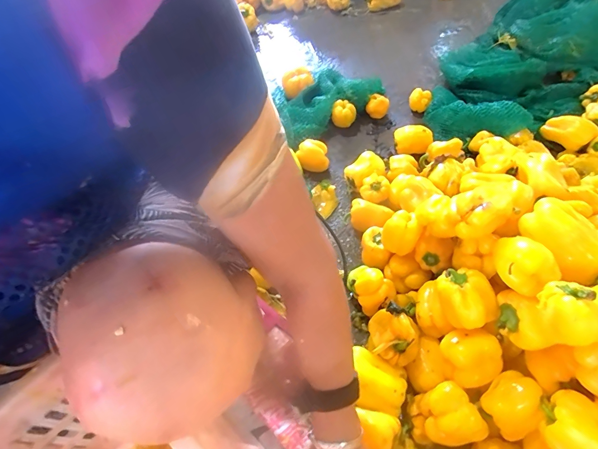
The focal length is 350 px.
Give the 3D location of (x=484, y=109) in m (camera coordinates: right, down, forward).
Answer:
(0.465, -0.285, 0.817)

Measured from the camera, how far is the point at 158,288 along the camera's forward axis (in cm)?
21.0

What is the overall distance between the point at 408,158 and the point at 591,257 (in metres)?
0.410

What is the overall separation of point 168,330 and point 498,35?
1.376 metres

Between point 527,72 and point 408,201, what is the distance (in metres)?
0.703

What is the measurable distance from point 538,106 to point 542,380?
811mm

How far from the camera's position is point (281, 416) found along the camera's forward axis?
529 mm

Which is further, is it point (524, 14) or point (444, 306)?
point (524, 14)

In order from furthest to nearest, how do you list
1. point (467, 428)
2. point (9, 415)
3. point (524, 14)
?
point (524, 14), point (467, 428), point (9, 415)

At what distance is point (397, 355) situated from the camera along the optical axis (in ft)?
1.719

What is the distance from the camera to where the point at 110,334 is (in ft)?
0.640

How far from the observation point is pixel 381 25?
1.394 m

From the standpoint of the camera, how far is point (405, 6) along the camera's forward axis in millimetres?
1395

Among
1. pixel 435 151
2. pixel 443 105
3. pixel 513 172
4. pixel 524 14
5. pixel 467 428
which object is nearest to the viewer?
pixel 467 428

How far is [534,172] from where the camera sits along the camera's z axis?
57.7 centimetres

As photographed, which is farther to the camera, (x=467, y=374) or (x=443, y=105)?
(x=443, y=105)

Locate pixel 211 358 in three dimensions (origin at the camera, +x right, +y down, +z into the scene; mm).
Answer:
(-48, 76, 202)

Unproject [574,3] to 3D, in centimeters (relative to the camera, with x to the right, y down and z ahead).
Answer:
(91.7, -73.1, 105.6)

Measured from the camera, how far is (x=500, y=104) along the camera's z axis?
0.812 metres

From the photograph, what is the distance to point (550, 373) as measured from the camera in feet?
1.364

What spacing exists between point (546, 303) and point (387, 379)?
0.243 meters

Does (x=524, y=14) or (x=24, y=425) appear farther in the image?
(x=524, y=14)

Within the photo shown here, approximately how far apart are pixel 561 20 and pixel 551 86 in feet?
0.932
